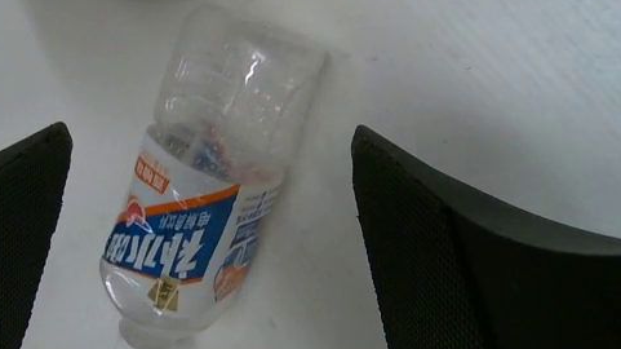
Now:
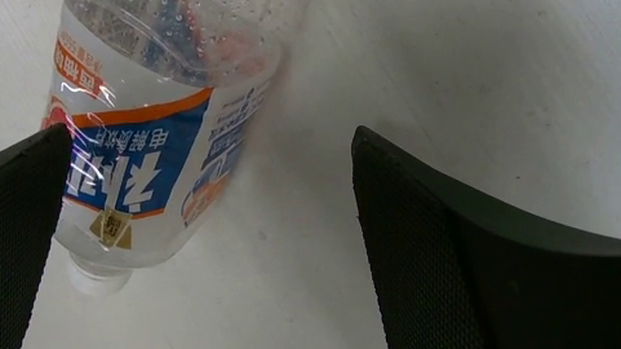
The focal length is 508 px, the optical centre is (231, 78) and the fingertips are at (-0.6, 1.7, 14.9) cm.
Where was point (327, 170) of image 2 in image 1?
[320, 263]
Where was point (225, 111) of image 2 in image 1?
[247, 204]
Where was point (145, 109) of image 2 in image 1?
[195, 198]
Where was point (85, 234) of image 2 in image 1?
[143, 301]
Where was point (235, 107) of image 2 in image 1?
[254, 203]
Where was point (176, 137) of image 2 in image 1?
[215, 219]
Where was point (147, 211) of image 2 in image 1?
[191, 278]
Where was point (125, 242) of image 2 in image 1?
[173, 305]
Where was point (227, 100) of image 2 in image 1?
[249, 195]
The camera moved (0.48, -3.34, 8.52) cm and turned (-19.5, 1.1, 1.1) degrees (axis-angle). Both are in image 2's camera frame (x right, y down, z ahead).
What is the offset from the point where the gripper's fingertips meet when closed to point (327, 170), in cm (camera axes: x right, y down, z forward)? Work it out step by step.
Same point in image 1: (320, 263)
Lens distortion: small
Without the rotation = (320, 263) rotated by (19.5, -1.1, -1.1) degrees = (307, 81)
Parallax in y = 81 - 170 = -89 px
Pixels from centre = 81 - 78 = 3 px
Depth = (focal length · move down - pixels from centre · move ahead) / parallax = (508 · (-3.34) - 3 · 8.52) / (-89) = (-1696.72 - 25.56) / (-89) = -1722.28 / (-89) = 19.4 cm
Right of the camera = (x - centre x) · depth / focal length = (327 - 231) · 19.4 / 508 = 3.7 cm
Down from the camera = (y - centre y) · depth / focal length = (170 - 78) · 19.4 / 508 = 3.5 cm
From the fingertips = (right, down, depth) - fingertips = (3.7, 3.5, 19.4) - (-0.6, 1.7, 14.9) = (4.3, 1.8, 4.5) cm
Between the fingers? no
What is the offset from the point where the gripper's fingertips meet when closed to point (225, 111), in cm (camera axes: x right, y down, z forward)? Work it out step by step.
Same point in image 1: (247, 204)
Lens distortion: small
Without the rotation = (247, 204) rotated by (19.5, -1.1, -1.1) degrees = (238, 28)
Parallax in y = 28 - 111 = -83 px
Pixels from centre = 28 - 78 = -50 px
Depth = (focal length · move down - pixels from centre · move ahead) / parallax = (508 · (-3.34) - (-50) · 8.52) / (-83) = (-1696.72 - (-426)) / (-83) = -1270.72 / (-83) = 15.3 cm
Right of the camera = (x - centre x) · depth / focal length = (225 - 231) · 15.3 / 508 = -0.2 cm
Down from the camera = (y - centre y) · depth / focal length = (111 - 78) · 15.3 / 508 = 1.0 cm
From the fingertips = (right, down, depth) - fingertips = (-0.2, 1.0, 15.3) - (-0.6, 1.7, 14.9) = (0.4, -0.7, 0.4) cm
Between the fingers? maybe
